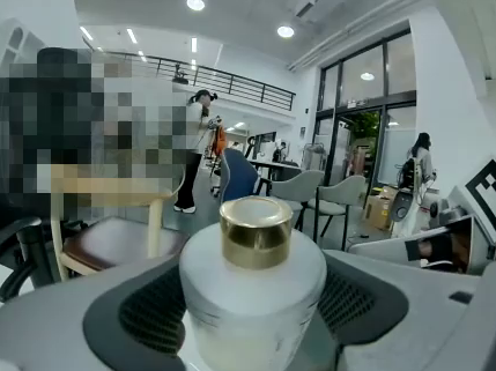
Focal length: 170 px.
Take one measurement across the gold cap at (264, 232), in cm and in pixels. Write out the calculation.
Physical size ≈ 2.6 cm
Edges: (221, 232), (290, 232)
Apparent size = 290 - 221 = 69 px
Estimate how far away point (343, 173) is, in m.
5.112
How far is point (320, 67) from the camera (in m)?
5.445
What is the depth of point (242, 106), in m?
5.675
